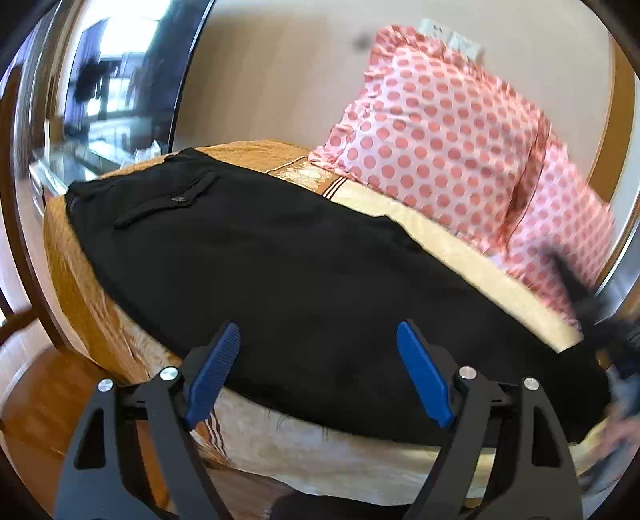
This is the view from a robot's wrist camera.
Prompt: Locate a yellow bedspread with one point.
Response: (460,256)

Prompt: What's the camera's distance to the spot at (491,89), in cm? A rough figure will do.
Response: 38 cm.

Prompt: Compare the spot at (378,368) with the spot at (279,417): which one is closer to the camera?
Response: The spot at (279,417).

